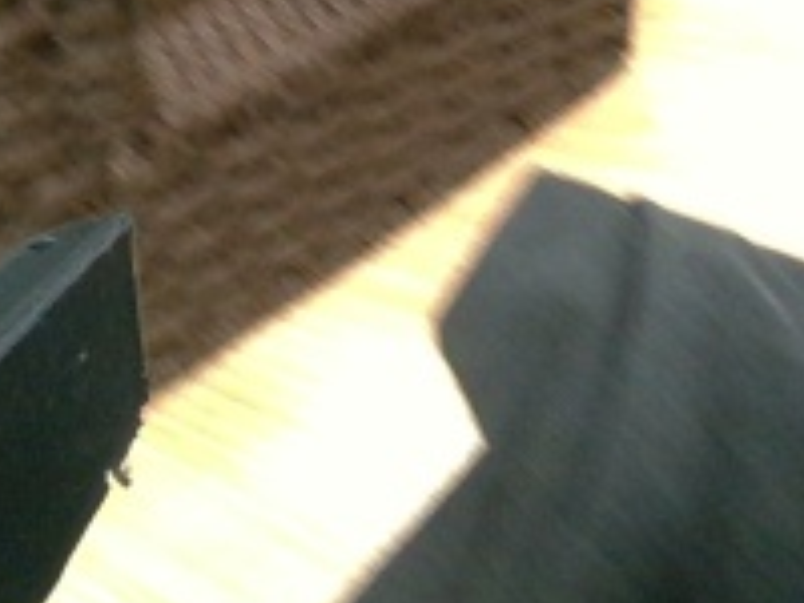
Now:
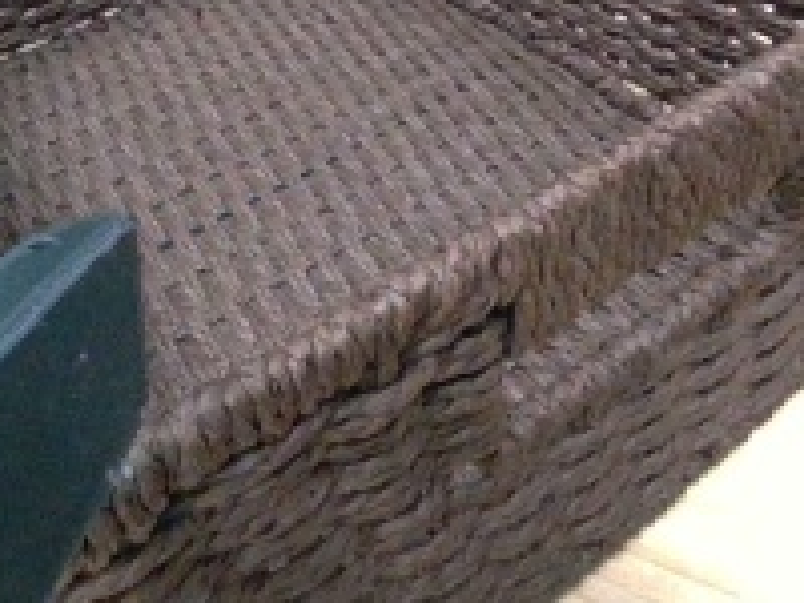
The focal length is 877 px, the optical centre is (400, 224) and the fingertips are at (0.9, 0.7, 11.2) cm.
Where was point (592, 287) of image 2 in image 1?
out of view
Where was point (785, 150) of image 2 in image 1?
out of view
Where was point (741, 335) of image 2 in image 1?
[418, 81]
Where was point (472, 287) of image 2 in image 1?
out of view
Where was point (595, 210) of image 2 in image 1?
out of view
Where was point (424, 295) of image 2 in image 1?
out of view
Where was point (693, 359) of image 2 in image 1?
[362, 91]
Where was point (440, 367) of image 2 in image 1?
[51, 18]
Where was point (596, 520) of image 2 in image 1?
[290, 246]
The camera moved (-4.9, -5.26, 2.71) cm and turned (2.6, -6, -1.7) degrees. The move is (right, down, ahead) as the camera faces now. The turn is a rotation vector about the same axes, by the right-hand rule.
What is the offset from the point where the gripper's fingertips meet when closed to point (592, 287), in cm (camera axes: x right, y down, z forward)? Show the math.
Same point in image 1: out of view, so can't triangulate
Depth ~ 15.2 cm
Right of the camera = (x - centre x) * depth / focal length = (592 - 400) * 15.2 / 877 = 3.3 cm
Down from the camera = (y - centre y) * depth / focal length = (287 - 224) * 15.2 / 877 = 1.1 cm
From the fingertips = (right, down, depth) - fingertips = (3.3, 1.1, 15.2) - (0.9, 0.7, 11.2) = (2.4, 0.4, 4.0) cm
Between the fingers? no
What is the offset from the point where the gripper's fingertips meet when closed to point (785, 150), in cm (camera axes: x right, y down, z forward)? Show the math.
Same point in image 1: out of view, so can't triangulate
Depth ~ 17.2 cm
Right of the camera = (x - centre x) * depth / focal length = (785 - 400) * 17.2 / 877 = 7.6 cm
Down from the camera = (y - centre y) * depth / focal length = (150 - 224) * 17.2 / 877 = -1.5 cm
From the fingertips = (right, down, depth) - fingertips = (7.6, -1.5, 17.2) - (0.9, 0.7, 11.2) = (6.7, -2.2, 6.0) cm
Between the fingers? no
